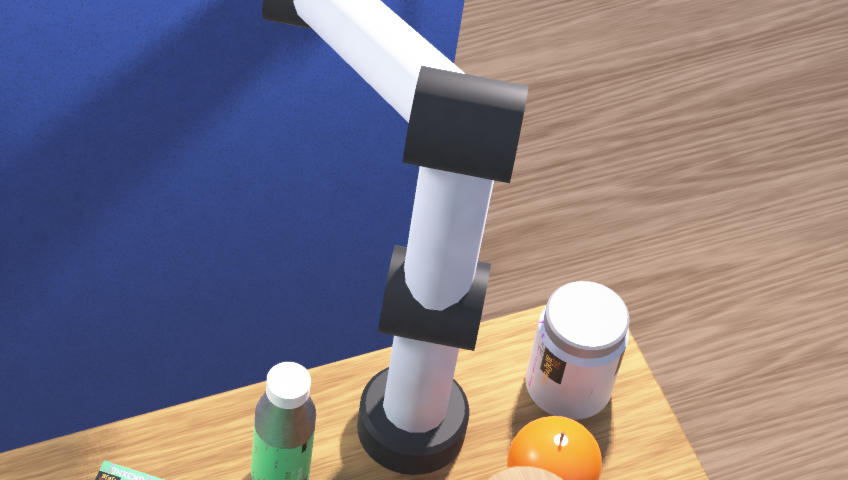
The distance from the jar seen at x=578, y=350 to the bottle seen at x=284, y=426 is 0.2 metres.
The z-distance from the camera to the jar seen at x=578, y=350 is 1.6 metres.
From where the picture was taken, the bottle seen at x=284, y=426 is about 1.5 metres away.
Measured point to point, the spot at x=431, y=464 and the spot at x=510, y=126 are 0.4 metres apart.
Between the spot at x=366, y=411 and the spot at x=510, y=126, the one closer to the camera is the spot at x=510, y=126.
